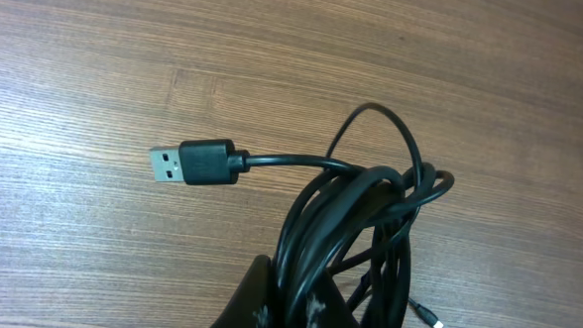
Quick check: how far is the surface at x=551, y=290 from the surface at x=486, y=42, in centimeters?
About 28.3 cm apart.

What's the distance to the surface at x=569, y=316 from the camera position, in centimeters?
31.6 cm from the camera.

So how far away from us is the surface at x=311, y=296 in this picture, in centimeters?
7.1 cm, roughly.

